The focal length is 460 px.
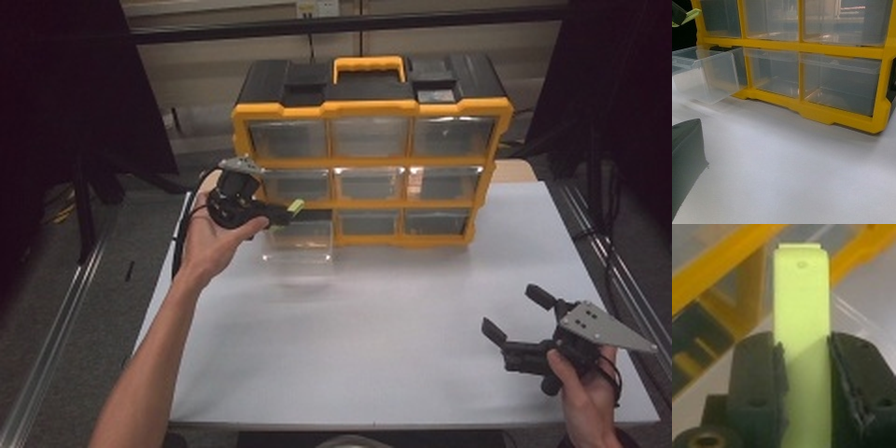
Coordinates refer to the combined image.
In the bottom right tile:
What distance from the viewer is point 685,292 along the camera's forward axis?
169 millimetres

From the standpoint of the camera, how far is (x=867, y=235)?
0.321 meters

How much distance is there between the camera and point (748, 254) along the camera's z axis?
189mm

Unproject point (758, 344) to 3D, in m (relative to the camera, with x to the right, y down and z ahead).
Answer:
(-0.005, 0.002, 0.090)

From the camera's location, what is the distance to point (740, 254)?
0.184 m

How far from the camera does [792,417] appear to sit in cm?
9.0

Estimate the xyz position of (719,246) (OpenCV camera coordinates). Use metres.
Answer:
(-0.026, -0.035, 0.178)

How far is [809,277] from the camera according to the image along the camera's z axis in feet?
0.304

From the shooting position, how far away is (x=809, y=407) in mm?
90

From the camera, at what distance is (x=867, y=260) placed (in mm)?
332

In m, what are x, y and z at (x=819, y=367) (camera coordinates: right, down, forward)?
(0.007, 0.006, 0.090)

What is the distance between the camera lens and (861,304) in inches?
12.48
